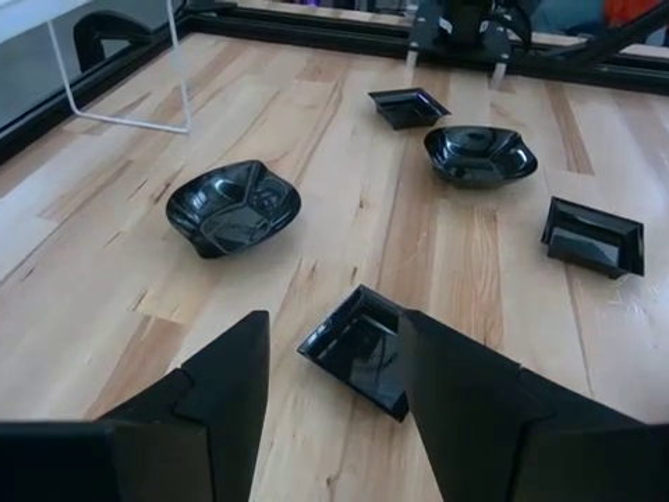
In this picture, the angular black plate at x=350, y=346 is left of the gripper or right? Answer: Right
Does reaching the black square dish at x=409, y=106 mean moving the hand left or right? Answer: Right
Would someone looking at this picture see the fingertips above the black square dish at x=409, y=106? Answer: No
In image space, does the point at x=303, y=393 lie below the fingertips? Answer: Yes
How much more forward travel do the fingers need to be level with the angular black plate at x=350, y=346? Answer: Approximately 11.8 cm
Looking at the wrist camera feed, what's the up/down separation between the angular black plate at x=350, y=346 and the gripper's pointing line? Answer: Down by 7.6 cm
